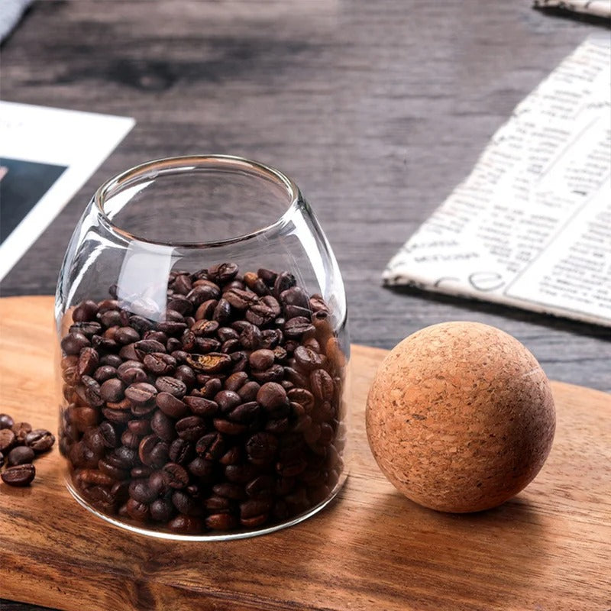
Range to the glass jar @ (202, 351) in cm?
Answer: 55.1
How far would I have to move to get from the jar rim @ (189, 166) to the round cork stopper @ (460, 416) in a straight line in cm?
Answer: 14.5
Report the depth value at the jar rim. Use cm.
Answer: 61.7
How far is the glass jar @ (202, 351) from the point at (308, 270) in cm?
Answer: 5.6
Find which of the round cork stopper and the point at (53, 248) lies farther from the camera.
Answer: point at (53, 248)
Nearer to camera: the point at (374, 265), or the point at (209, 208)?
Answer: point at (209, 208)
